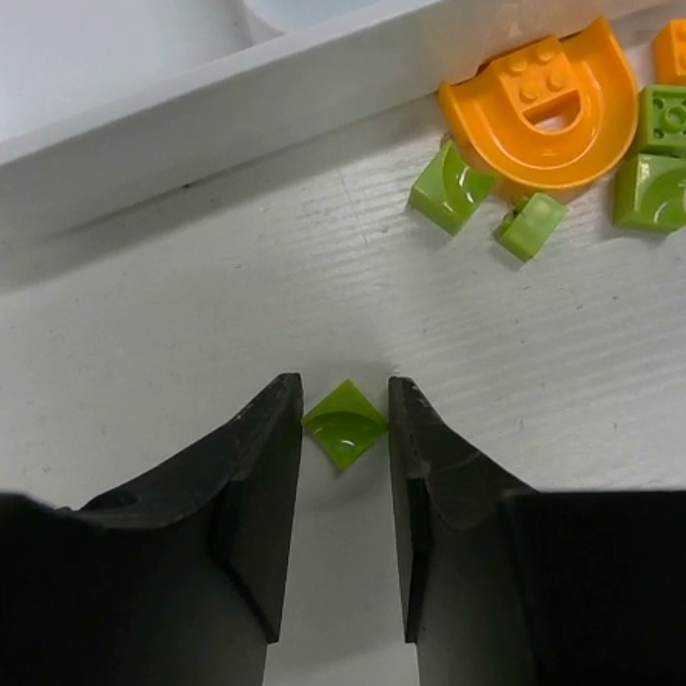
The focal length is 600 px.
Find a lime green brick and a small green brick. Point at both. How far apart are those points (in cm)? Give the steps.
Lime green brick: pixel (526, 227), depth ≈ 15.3 cm
Small green brick: pixel (447, 193), depth ≈ 15.1 cm
Difference in the image plane ≈ 2.2 cm
Depth difference = 15.3 - 15.1 = 0.2 cm
Total distance = √(difference in the image plane² + depth difference²) = √(2.2² + 0.2²) = 2.2 cm
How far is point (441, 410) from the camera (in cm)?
15.5
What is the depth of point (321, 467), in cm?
15.2
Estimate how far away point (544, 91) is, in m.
0.155
